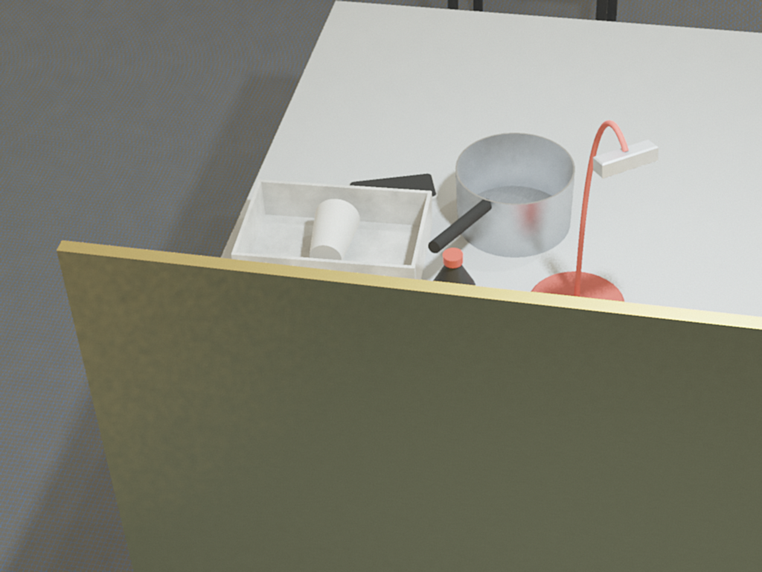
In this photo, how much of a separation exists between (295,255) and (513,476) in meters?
0.709

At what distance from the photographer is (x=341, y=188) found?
2.553m

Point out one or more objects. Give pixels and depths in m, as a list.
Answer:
- pot [512,181]: 2.644 m

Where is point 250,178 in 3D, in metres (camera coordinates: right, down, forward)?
(-0.333, -0.274, 3.825)

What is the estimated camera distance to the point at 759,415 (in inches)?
71.42

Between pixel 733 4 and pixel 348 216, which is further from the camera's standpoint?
pixel 733 4

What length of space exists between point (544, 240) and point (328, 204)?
366mm

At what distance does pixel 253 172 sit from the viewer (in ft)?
12.608

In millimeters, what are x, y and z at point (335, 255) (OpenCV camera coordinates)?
(-74, -49, 2460)

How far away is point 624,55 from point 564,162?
0.501 m

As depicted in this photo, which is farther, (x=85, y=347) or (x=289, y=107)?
(x=289, y=107)

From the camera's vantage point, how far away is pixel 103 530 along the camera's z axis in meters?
2.979

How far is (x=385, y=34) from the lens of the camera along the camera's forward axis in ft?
9.999

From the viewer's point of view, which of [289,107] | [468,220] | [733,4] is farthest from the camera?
[733,4]

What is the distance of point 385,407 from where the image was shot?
194.3 cm

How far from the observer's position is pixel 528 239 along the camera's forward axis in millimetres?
2485

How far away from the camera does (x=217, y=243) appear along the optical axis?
11.921ft

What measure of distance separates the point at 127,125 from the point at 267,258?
67.63 inches
